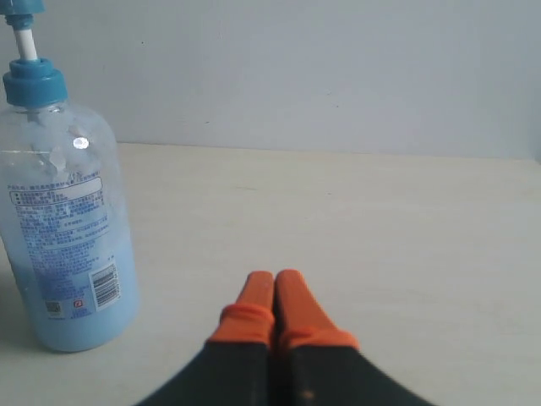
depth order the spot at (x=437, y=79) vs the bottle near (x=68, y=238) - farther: spot at (x=437, y=79)
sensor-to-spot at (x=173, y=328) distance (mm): 367
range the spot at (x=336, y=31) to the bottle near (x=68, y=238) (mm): 474
